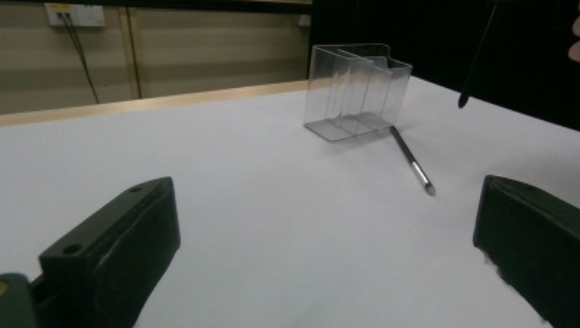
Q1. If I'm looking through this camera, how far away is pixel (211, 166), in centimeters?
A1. 30.4 centimeters

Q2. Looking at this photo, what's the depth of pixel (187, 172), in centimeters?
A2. 29.1 centimeters

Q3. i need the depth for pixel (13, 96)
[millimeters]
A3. 1148 millimeters

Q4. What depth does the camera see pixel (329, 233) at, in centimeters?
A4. 24.1 centimeters

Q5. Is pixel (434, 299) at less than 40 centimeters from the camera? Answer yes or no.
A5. Yes

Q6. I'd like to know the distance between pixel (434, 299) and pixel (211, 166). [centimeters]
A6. 21.6 centimeters

